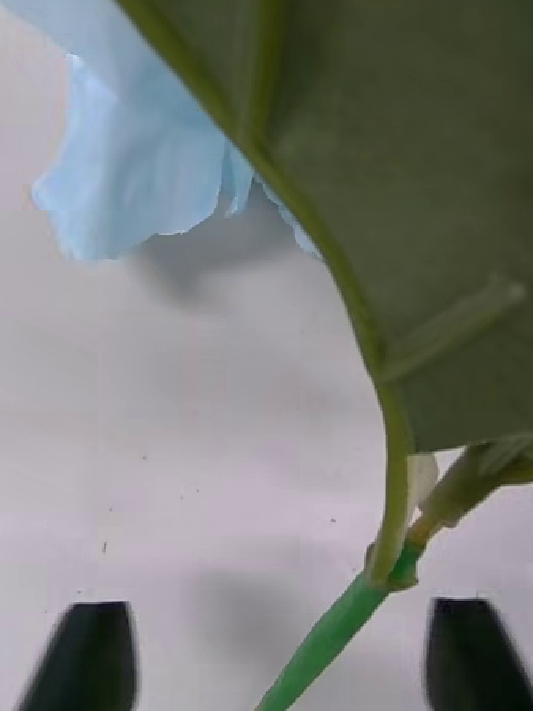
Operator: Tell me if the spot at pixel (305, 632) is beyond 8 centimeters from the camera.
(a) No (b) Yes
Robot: (b)
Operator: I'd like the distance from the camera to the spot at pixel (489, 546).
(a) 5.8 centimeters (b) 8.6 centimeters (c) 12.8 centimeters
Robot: (c)
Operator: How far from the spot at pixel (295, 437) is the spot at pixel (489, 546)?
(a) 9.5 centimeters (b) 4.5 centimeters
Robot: (b)
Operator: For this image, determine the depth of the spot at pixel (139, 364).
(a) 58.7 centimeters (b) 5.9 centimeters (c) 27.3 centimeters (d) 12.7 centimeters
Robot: (d)
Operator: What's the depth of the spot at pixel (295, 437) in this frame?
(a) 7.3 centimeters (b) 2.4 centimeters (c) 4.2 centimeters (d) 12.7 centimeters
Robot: (d)
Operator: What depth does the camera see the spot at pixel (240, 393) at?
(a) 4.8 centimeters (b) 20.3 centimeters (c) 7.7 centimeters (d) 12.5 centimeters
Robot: (d)
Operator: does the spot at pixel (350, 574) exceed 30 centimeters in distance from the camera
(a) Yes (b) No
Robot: (b)
